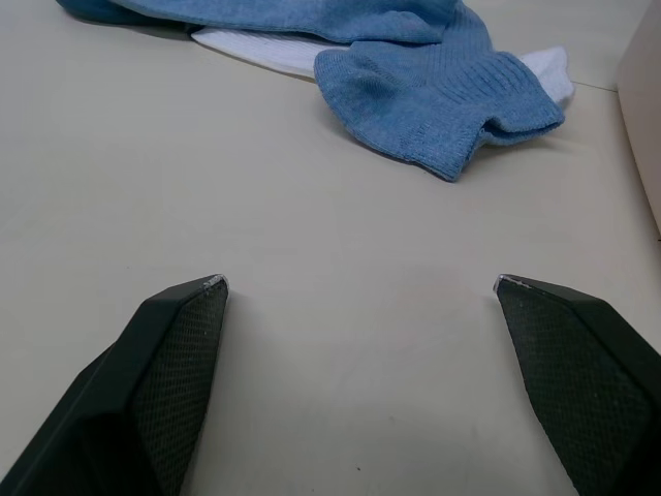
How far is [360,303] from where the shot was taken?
107 mm

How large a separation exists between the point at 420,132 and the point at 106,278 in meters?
0.118

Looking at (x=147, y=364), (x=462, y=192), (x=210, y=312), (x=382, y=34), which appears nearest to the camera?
(x=147, y=364)

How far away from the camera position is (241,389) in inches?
3.50

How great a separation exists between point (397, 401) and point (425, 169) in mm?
92

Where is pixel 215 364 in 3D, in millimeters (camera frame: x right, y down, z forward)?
(-27, 27, 93)

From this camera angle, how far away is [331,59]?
166 mm

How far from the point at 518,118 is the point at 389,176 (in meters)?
0.061

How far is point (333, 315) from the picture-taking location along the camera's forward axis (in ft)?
0.342

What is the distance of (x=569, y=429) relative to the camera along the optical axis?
73 mm

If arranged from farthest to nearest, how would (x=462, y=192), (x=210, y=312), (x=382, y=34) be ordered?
(x=382, y=34) → (x=462, y=192) → (x=210, y=312)

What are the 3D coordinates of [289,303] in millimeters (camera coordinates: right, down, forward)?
(-11, 15, 106)

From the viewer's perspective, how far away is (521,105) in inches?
6.47

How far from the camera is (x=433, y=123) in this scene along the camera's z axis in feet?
0.518

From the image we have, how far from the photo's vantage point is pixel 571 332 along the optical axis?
0.071 metres

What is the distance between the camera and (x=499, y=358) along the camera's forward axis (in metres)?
0.097

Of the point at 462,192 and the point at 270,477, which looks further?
the point at 462,192

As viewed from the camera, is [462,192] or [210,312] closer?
[210,312]

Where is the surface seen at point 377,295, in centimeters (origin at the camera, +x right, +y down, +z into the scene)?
(1.3, 1.3, 10.9)

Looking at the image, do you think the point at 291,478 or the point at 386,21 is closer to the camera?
the point at 291,478

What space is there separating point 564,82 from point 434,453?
0.552 ft

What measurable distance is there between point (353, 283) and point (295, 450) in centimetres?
4.5

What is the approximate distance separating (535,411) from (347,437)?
0.137 ft
